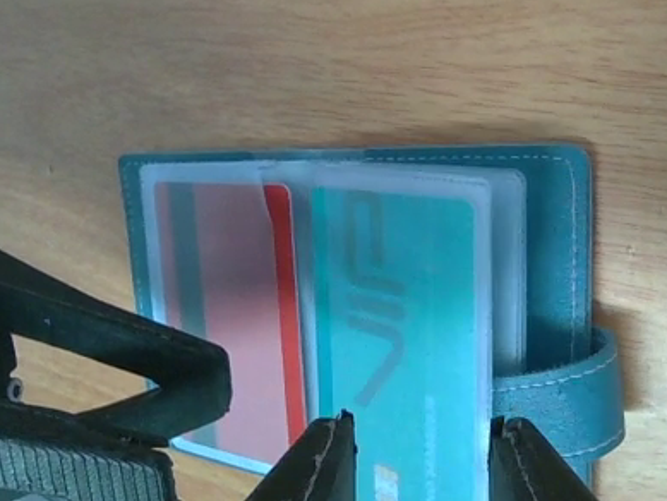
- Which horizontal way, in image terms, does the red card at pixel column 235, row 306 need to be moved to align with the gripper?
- Right.
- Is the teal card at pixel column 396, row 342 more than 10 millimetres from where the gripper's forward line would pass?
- Yes.
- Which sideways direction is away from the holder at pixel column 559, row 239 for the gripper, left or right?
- Left.
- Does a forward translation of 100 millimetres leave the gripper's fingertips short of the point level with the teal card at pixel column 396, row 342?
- No.
